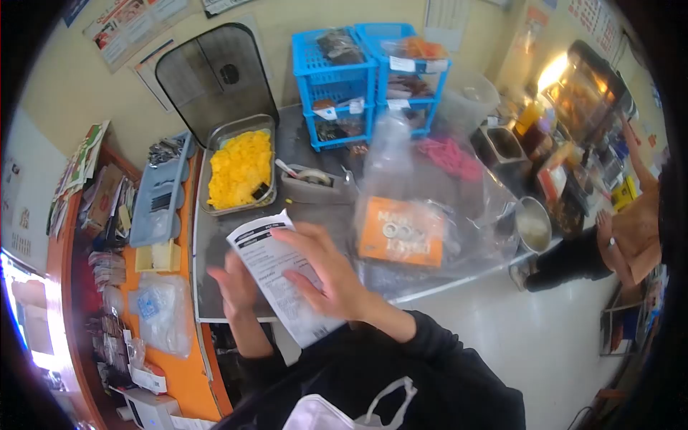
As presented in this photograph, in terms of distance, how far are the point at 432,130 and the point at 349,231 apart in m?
0.476

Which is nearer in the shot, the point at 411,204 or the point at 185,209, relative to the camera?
the point at 411,204

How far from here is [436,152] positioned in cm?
69.2

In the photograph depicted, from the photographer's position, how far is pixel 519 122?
27.83 inches

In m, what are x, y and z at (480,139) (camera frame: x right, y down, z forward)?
(0.536, -0.280, 0.684)

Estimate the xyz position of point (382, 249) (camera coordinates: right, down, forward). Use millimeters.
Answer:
(112, 93, 557)

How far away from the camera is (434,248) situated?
21.41 inches

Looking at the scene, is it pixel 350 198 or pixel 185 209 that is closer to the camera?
pixel 350 198

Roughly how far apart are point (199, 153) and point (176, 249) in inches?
18.33

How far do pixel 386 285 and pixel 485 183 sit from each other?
1.256 ft

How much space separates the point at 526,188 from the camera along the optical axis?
657 mm

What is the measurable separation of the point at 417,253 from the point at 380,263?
10.4cm

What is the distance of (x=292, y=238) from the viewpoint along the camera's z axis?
0.779 feet

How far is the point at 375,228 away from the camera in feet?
1.920

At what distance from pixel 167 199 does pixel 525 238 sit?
1282 mm

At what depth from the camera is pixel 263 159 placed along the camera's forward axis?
0.677m

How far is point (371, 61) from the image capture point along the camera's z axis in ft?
1.456

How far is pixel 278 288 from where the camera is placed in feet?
0.876

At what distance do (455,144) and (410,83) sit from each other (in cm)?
26.1

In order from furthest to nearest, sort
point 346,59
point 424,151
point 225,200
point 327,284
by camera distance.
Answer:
point 424,151
point 225,200
point 346,59
point 327,284

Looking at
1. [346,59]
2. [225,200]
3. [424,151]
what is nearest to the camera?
[346,59]

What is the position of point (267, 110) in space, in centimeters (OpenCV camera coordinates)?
(-32.1, -46.5, 88.4)

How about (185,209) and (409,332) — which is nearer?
(409,332)
